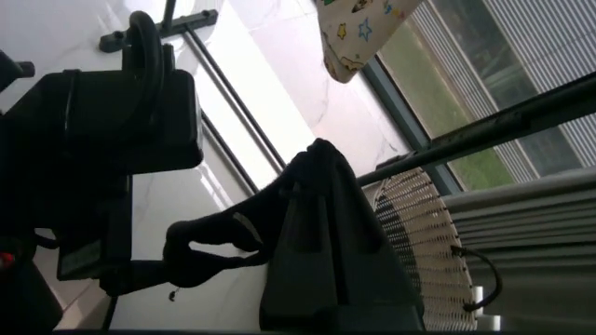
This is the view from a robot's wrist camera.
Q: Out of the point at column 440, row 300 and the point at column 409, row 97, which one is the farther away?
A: the point at column 409, row 97
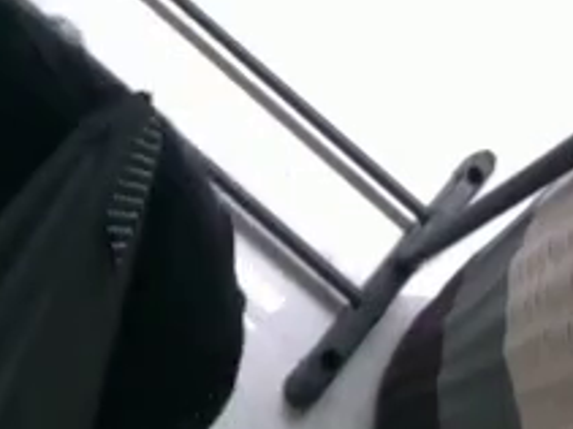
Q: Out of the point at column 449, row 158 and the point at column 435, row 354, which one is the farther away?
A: the point at column 449, row 158
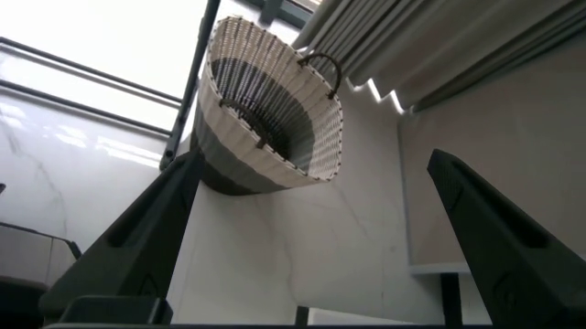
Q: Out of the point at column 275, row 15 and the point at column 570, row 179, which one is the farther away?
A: the point at column 275, row 15
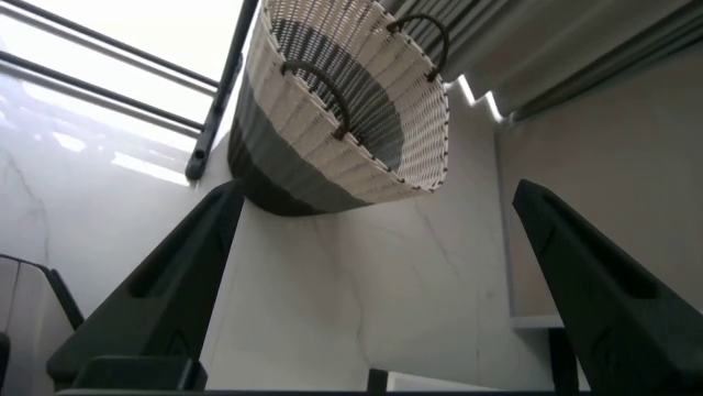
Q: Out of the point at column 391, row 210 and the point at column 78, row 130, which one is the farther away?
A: the point at column 391, row 210
